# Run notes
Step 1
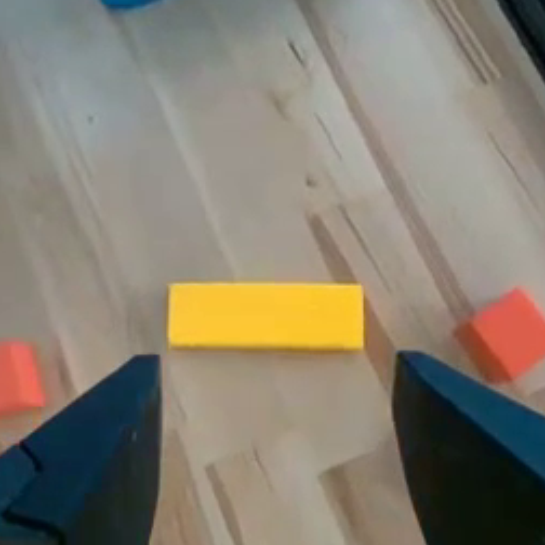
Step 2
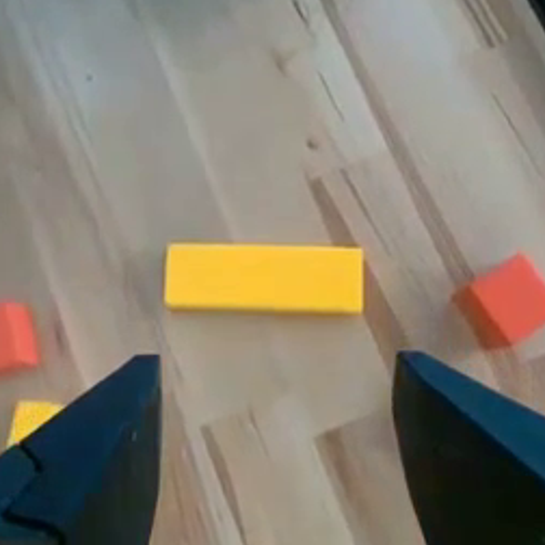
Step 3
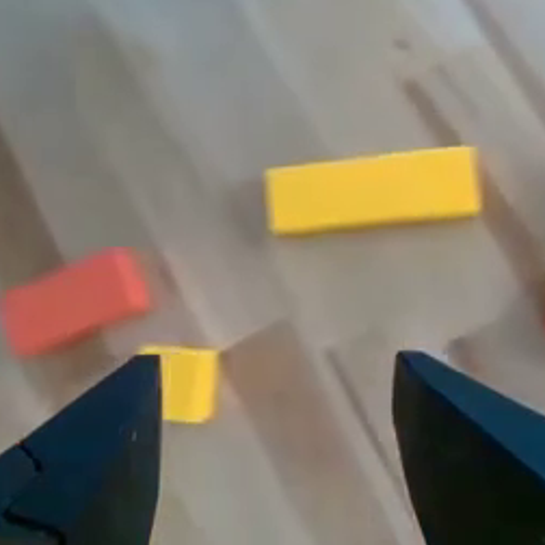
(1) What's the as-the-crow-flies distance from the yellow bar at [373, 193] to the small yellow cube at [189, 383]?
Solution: 4.5 in
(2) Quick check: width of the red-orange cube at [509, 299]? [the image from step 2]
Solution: 1.4 in
